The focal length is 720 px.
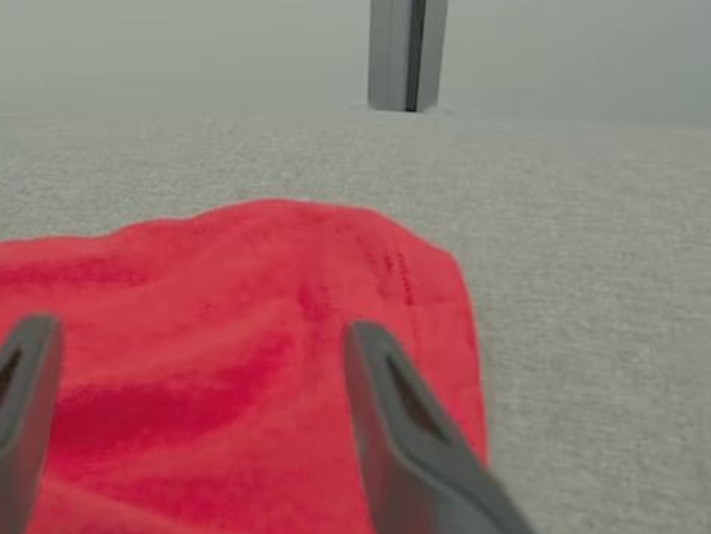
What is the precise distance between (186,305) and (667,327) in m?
0.148

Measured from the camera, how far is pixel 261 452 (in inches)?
7.13

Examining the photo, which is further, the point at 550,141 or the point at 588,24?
the point at 588,24

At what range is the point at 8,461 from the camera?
0.243 ft

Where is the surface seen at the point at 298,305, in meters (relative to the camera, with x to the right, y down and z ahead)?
(-0.019, 0.012, 0.226)

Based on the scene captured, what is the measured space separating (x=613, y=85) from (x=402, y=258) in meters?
0.486

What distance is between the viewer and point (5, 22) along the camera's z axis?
27.47 inches

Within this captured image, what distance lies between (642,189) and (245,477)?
0.216 metres

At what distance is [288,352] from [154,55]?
56.6 centimetres

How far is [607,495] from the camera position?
186 millimetres

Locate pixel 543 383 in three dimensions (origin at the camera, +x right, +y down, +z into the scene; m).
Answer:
(0.052, 0.033, 0.216)

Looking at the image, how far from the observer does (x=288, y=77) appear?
0.687 meters

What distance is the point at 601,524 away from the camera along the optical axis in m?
0.180

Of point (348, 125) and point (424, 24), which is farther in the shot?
point (424, 24)

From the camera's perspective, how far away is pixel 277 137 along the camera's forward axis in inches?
14.22

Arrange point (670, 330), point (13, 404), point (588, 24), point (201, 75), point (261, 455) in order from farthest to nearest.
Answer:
point (201, 75)
point (588, 24)
point (670, 330)
point (261, 455)
point (13, 404)

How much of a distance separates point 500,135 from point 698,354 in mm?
168

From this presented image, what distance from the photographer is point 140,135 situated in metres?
0.364

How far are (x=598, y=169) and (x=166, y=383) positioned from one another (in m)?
0.220

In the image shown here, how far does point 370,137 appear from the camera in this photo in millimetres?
365

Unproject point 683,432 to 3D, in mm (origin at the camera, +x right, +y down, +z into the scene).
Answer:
(84, 43, 204)

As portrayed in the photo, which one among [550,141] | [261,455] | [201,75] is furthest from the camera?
[201,75]
